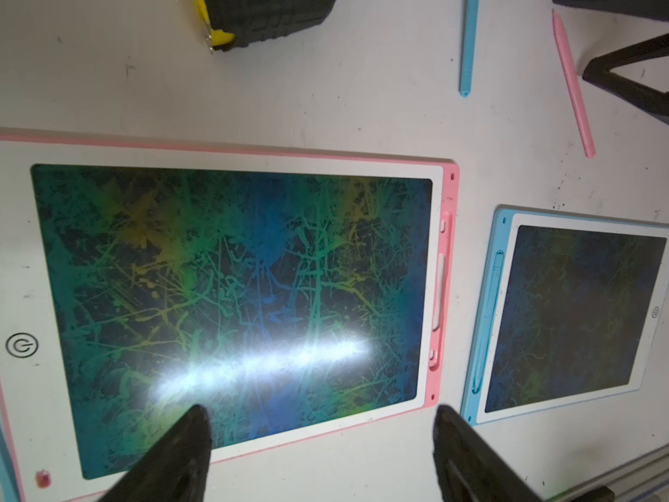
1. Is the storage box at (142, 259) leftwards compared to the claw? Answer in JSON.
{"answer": null}
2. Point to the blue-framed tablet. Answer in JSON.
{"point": [572, 313]}
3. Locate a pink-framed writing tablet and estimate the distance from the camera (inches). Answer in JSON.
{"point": [222, 290], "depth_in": 7}
